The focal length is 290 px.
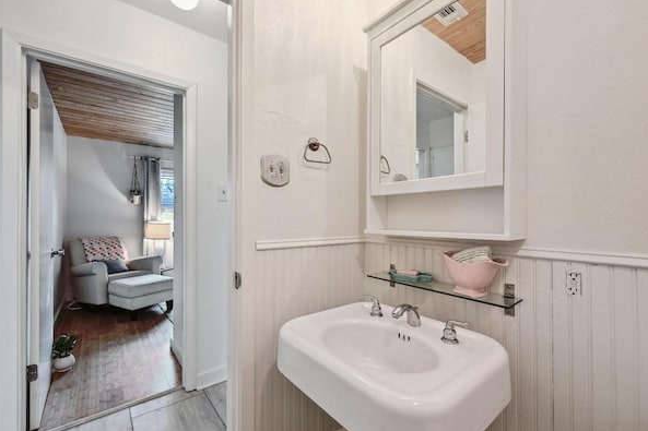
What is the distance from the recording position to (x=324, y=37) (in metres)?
1.31

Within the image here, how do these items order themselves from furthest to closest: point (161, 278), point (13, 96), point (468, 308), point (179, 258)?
1. point (161, 278)
2. point (179, 258)
3. point (13, 96)
4. point (468, 308)

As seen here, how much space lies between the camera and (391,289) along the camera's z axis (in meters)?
1.36

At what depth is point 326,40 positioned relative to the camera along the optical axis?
132 centimetres

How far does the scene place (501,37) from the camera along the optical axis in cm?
91

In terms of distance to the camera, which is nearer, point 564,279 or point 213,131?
point 564,279

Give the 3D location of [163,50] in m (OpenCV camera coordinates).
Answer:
(-1.02, -1.05, 1.83)

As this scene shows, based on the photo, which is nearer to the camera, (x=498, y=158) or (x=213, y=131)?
(x=498, y=158)

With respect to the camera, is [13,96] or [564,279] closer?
[564,279]

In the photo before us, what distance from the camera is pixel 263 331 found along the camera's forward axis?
3.80 ft

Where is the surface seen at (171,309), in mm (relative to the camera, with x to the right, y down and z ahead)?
(-1918, 1177, 3666)

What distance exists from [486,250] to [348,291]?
68cm

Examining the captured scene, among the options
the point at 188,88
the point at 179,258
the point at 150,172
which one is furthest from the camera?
the point at 150,172

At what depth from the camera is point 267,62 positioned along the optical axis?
116 cm

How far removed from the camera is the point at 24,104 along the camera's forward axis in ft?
4.70

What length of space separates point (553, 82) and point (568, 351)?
0.81 m

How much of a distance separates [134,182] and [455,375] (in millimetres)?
5370

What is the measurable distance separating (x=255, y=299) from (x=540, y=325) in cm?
97

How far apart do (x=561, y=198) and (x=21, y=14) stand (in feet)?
7.94

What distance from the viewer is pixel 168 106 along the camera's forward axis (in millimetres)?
2923

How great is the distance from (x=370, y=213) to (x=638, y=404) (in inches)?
38.9

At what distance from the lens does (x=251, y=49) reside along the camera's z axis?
3.68 feet

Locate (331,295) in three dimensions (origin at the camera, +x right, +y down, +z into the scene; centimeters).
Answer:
(4, 37, 135)
